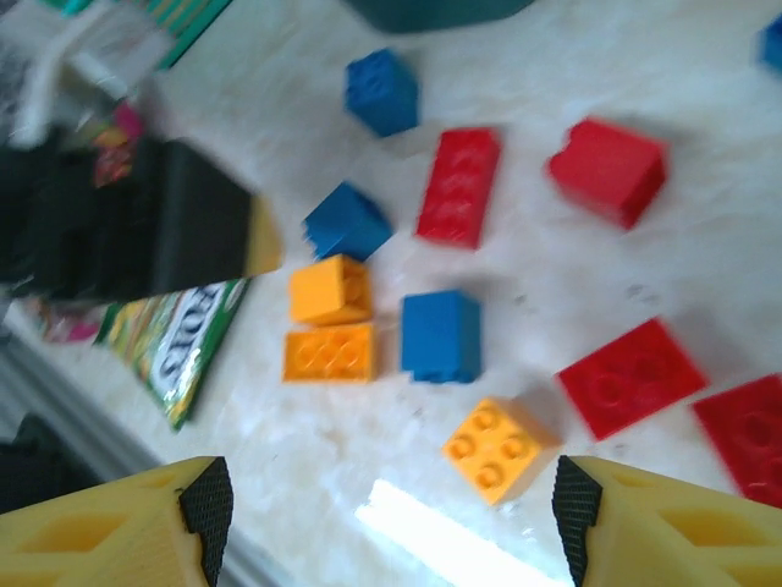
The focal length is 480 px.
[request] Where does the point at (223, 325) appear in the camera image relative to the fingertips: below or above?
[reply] above
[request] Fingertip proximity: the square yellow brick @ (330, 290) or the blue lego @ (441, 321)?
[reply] blue lego
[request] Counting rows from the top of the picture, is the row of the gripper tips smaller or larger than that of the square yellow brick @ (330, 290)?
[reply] larger
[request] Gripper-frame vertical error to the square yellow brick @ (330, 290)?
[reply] down 4.2 cm
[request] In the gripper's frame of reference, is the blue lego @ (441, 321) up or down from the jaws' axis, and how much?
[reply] down 3.8 cm
